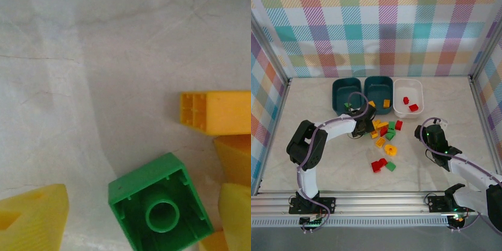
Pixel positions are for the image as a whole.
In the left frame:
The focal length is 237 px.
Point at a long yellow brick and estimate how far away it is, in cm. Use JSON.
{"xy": [241, 113], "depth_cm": 8.2}
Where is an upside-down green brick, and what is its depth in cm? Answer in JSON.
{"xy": [160, 212], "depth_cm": 9.7}
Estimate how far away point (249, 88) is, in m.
0.12
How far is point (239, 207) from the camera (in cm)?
7.6
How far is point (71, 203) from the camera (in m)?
0.11
